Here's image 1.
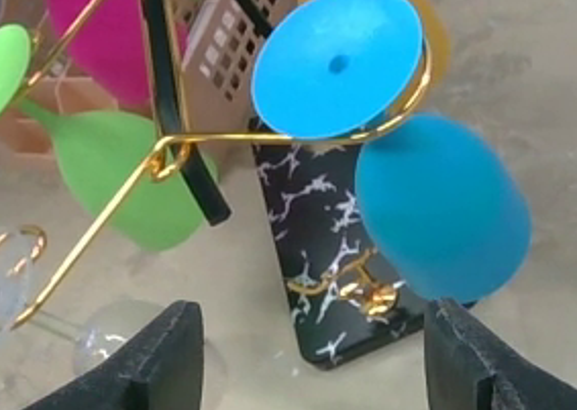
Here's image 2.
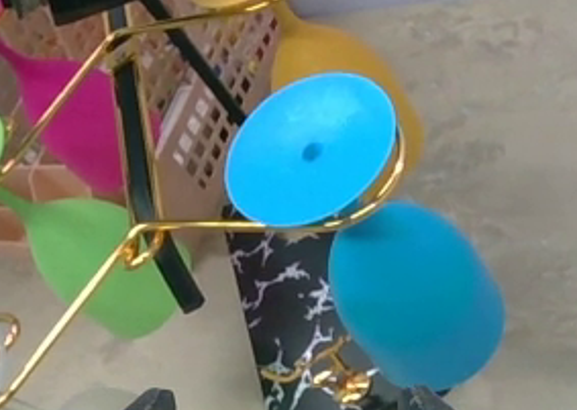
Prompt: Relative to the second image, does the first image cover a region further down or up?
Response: down

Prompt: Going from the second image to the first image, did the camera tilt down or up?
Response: down

